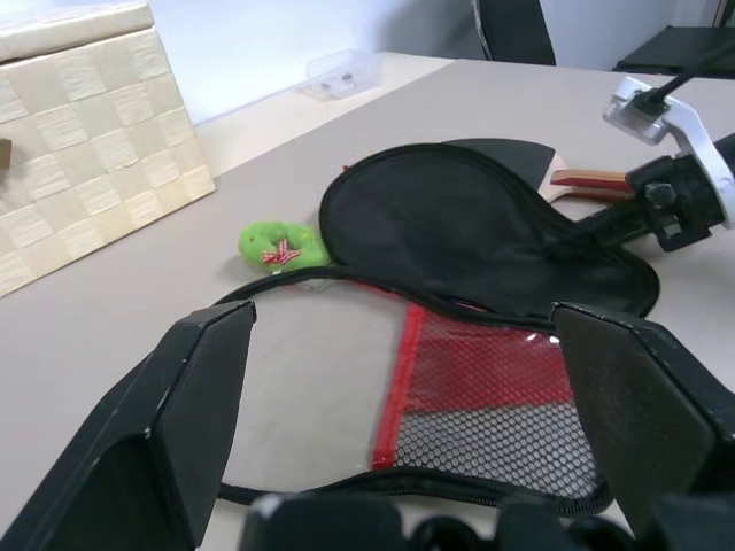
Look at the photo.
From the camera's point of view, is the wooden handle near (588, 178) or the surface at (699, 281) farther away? The wooden handle near (588, 178)
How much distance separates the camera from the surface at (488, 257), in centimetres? 33.5 centimetres
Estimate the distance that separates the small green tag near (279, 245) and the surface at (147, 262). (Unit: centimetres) 12.7 centimetres
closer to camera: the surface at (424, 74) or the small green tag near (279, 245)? The small green tag near (279, 245)
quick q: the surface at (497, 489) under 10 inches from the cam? Yes
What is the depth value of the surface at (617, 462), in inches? 3.1 inches
